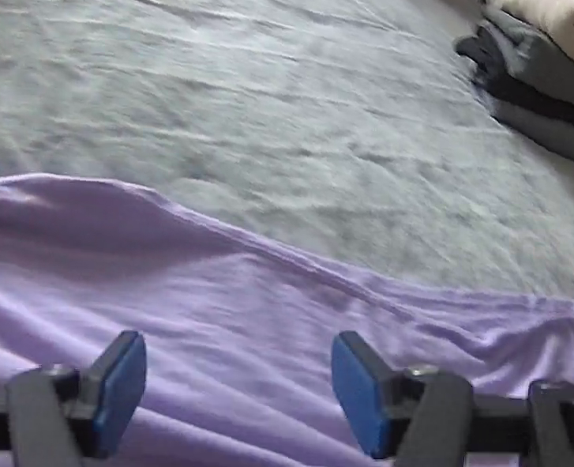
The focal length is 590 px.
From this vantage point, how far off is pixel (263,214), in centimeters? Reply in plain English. In camera coordinates, pixel (263,214) has a depth of 30.6 cm.
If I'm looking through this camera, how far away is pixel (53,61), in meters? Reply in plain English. In camera coordinates, pixel (53,61) has a depth of 0.318 m.
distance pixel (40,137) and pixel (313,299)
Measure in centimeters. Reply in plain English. The real-world distance between pixel (40,137) and pixel (313,299) is approximately 15.3 cm.
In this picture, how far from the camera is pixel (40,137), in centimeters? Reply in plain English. From the viewpoint of this photo, pixel (40,137) is 26.9 cm away.
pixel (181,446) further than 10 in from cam no
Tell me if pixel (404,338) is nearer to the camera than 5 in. no
